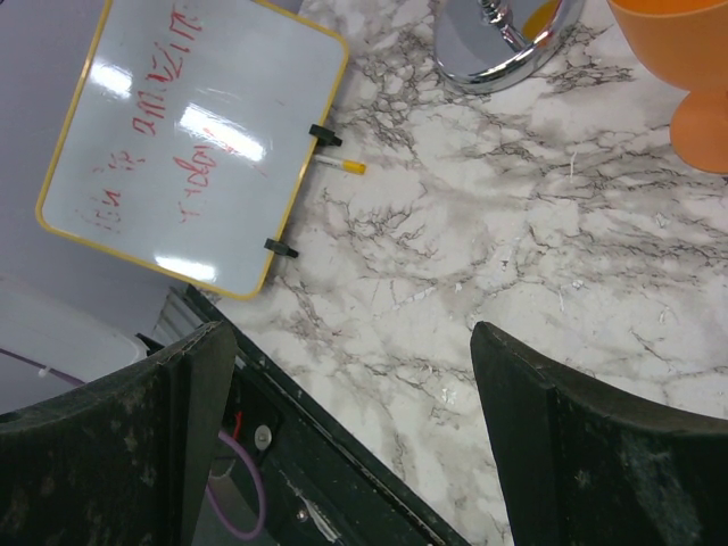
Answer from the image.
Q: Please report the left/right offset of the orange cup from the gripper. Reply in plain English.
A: 5.3 in right, roughly.
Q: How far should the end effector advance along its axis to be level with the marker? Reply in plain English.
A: 14.2 in ahead.
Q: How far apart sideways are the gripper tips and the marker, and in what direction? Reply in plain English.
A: 0.6 in left, more or less.
